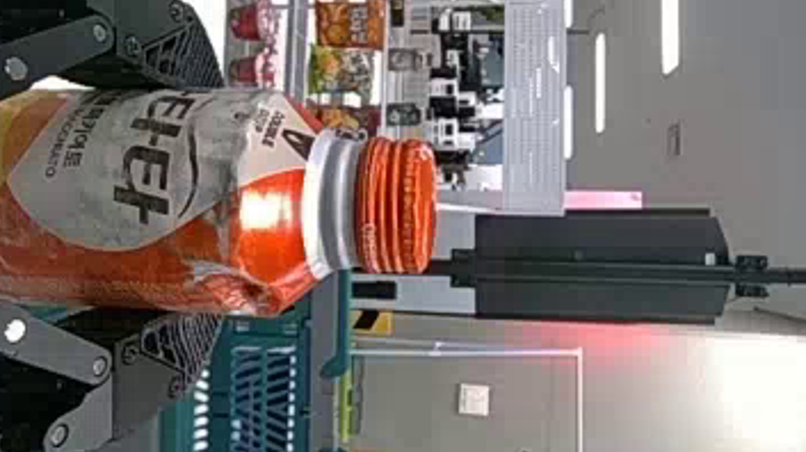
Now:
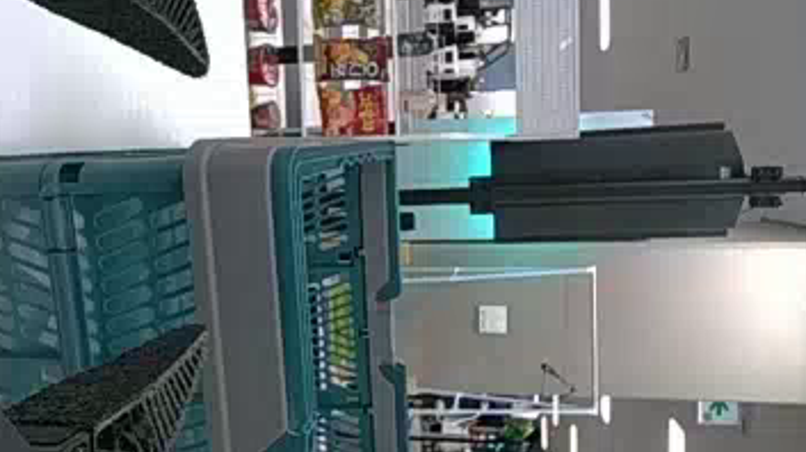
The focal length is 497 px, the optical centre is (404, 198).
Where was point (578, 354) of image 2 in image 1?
[563, 444]
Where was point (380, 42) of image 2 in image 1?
[372, 110]
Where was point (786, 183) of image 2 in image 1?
[772, 274]
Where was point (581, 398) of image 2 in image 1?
out of view
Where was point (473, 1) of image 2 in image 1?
[475, 78]
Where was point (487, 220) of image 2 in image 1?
[468, 294]
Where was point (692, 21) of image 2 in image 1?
[683, 110]
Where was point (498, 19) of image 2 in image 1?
[499, 96]
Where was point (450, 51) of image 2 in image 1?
[451, 124]
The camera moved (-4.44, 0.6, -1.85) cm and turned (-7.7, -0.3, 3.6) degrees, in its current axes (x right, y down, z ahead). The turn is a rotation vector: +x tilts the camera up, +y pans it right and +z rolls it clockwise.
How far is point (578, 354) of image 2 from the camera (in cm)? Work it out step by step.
Match in image 1: (563, 444)
Lens distortion: small
With the camera's turn undone = (563, 444) rotated by (7.7, 0.3, -3.6) degrees = (570, 356)
Shift in x = 570 - 578 = -8 px, too small to triangulate
Depth by eye ~ 221.8 cm
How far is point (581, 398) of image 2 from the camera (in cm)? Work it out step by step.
Match in image 1: out of view, so can't triangulate
Depth by eye ~ 214.9 cm
